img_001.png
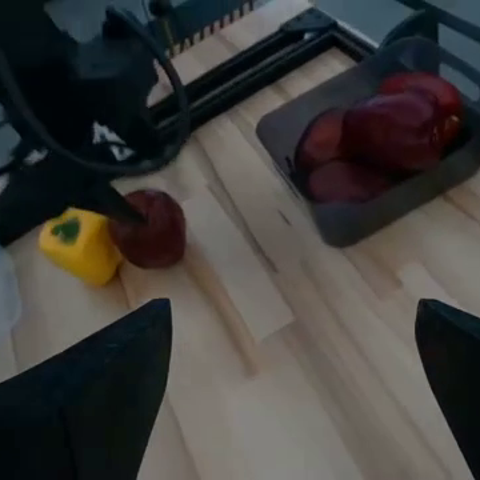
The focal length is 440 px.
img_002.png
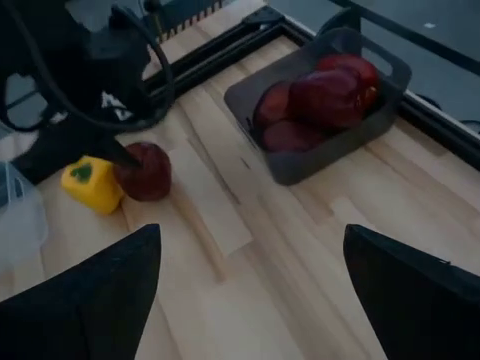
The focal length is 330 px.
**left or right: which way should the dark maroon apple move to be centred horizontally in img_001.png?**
left

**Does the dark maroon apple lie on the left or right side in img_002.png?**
right

